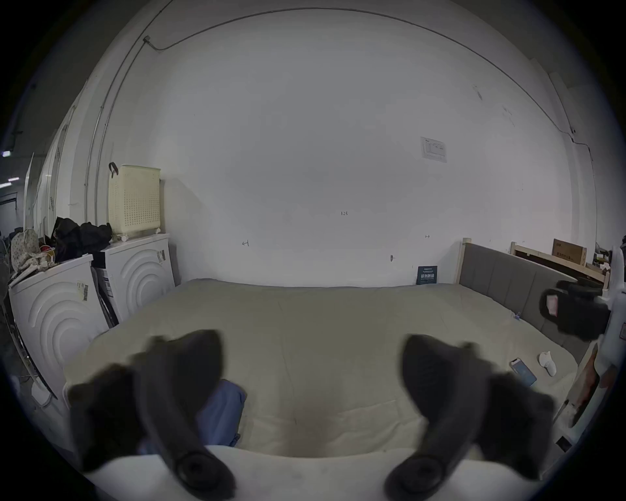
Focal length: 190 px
Input: how far away is the spot at pixel (295, 243) from the camera in this shot
(Unit: centimeters)
Output: Somewhere near 116.6 cm.
Input: how far away is the spot at pixel (314, 246) from the spot at pixel (193, 276)
(Unit: centimeters)
Output: About 96.2 cm apart.
Input: Which is nearer to the camera, would you say: the spot at pixel (255, 128) or the spot at pixel (193, 276)?
Output: The spot at pixel (255, 128) is nearer.
Input: Not the pixel distance, the real one: how far is the spot at pixel (345, 191) from the spot at pixel (255, 128), in centimeters?
Output: Straight line: 72.9 cm.
Input: Tell me how far it is between the spot at pixel (295, 243) and the spot at pixel (254, 247). (Unit: centimeters)
Output: I get 27.1 cm.
Input: From where this photo was taken, how far away is the spot at pixel (345, 191), in centimeters?
Output: Looks like 109.7 cm.
Input: Tell me the distance between the camera and the spot at pixel (254, 247). (Unit: centimeters)
Output: Around 117.6 cm.
Input: What depth would a depth sensor at the camera report for the spot at pixel (443, 195), in centimeters?
Output: Looks like 108.3 cm.
